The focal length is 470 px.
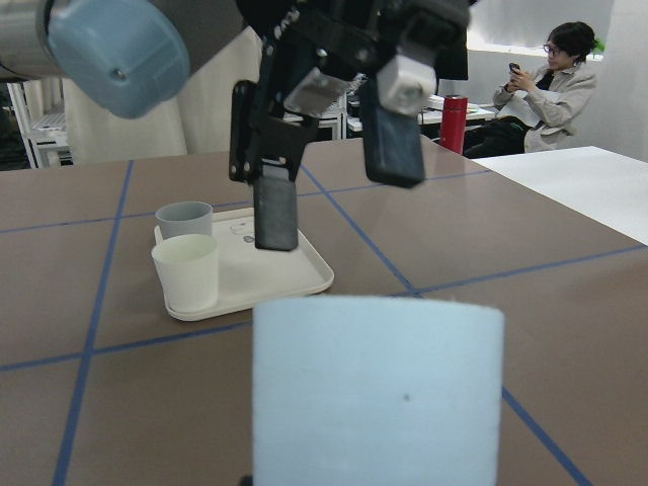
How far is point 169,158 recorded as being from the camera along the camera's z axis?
1.213 meters

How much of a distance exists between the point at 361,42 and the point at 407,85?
2.9 cm

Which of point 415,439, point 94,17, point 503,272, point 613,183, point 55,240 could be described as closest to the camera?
point 415,439

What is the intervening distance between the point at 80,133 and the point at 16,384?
139.0 centimetres

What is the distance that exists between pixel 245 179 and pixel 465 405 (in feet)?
0.757

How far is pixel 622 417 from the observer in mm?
422

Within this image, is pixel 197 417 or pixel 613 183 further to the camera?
pixel 613 183

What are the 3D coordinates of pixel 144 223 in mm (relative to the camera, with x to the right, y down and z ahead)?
(-324, -33, 838)

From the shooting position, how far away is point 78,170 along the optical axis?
113.0 cm

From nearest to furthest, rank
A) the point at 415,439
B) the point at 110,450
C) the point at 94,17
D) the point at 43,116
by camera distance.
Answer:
the point at 415,439
the point at 94,17
the point at 110,450
the point at 43,116

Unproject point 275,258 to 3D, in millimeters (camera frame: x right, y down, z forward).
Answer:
(-75, 26, 708)

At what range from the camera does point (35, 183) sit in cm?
105.0

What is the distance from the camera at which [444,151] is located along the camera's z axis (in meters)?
1.220

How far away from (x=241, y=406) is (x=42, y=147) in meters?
1.680

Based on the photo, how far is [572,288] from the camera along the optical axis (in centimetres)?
61.7

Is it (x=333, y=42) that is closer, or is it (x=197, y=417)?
(x=333, y=42)

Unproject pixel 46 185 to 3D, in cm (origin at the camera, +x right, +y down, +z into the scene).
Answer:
(-61.7, -12.3, 103.4)

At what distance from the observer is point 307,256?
2.325 feet

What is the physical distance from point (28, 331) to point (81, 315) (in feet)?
0.191

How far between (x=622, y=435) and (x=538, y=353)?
11.4 cm

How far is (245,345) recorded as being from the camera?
526 mm

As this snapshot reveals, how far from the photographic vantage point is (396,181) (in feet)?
0.815

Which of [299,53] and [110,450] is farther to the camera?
[110,450]
